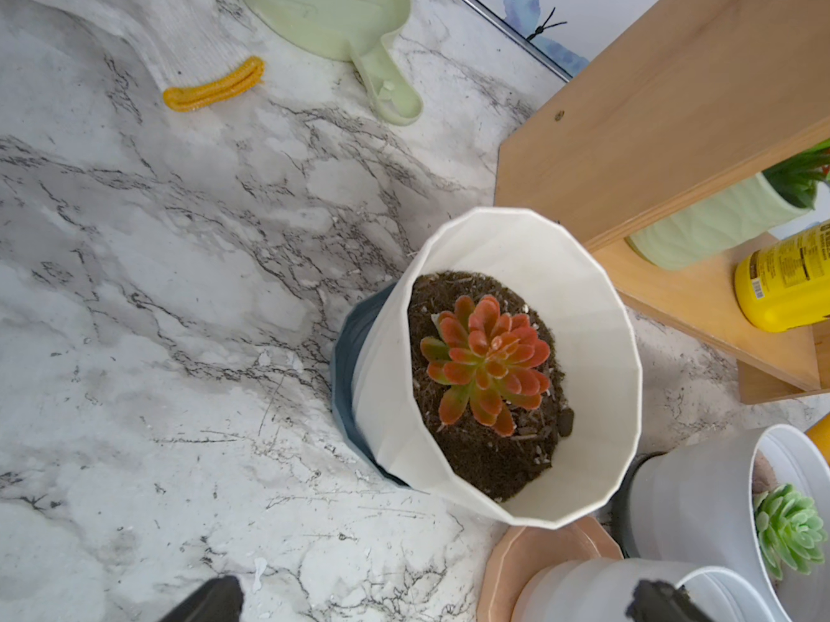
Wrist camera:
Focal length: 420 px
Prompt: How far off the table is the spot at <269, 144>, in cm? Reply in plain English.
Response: It's 0.0 centimeters up.

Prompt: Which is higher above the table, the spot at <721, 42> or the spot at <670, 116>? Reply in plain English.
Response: It's the spot at <721, 42>.

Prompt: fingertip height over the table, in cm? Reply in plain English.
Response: I'd estimate 17.3 centimeters.

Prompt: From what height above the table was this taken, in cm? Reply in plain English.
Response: The camera is at 26.6 centimeters.

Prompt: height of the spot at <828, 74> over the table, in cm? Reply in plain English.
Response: It's 21.8 centimeters up.

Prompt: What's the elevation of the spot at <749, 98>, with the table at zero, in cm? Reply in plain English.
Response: Its height is 19.1 centimeters.

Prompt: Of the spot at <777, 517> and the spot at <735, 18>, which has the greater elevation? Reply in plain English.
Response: It's the spot at <735, 18>.

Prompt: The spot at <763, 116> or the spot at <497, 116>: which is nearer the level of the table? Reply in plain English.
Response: It's the spot at <497, 116>.

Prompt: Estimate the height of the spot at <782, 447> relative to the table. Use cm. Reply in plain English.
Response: It's 10.3 centimeters up.

